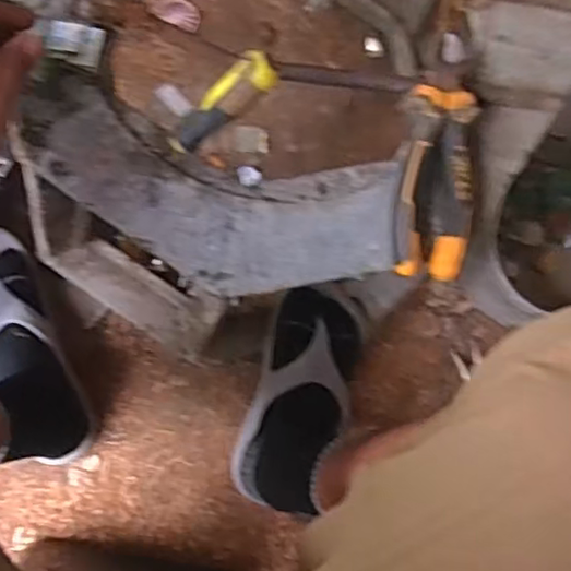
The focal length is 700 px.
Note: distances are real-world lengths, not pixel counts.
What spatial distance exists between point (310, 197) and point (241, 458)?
1.300 ft

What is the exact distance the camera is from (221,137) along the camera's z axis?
2.657 ft

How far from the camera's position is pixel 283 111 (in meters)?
0.831

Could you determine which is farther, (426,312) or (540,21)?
(426,312)

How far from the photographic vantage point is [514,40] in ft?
1.672

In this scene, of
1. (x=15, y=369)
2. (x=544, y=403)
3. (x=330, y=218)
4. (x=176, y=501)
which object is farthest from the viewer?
(x=176, y=501)

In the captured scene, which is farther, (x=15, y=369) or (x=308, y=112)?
(x=308, y=112)

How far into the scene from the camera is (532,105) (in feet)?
1.588

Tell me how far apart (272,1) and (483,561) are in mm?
686

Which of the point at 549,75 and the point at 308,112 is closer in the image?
the point at 549,75

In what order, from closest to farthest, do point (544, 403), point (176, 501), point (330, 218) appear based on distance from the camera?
1. point (544, 403)
2. point (330, 218)
3. point (176, 501)

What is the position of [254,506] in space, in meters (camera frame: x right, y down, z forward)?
(-0.037, 0.252, 0.802)

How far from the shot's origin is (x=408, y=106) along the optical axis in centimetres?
45.9

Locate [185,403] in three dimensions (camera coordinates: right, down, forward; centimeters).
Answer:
(-11.7, 13.6, 80.2)

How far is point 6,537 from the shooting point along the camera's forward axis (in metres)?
0.763

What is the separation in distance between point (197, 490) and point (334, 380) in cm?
21.4

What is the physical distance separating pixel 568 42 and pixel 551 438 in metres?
0.291

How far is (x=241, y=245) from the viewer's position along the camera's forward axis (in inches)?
18.08

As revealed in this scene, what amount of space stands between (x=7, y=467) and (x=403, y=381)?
1.531ft

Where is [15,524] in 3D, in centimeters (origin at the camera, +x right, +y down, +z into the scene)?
(-30.6, 27.1, 76.6)

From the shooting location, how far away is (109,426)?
0.798m

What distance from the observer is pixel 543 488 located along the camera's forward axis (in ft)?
1.157

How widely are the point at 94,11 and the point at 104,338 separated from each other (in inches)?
16.92
